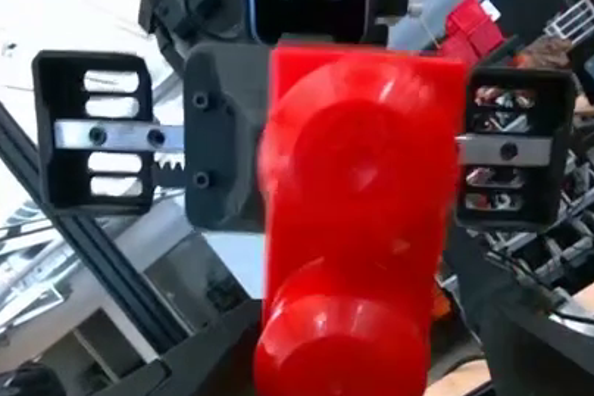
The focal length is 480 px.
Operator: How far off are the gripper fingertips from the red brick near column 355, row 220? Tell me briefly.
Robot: Measured from the fingertips, the red brick near column 355, row 220 is 3.7 centimeters away.
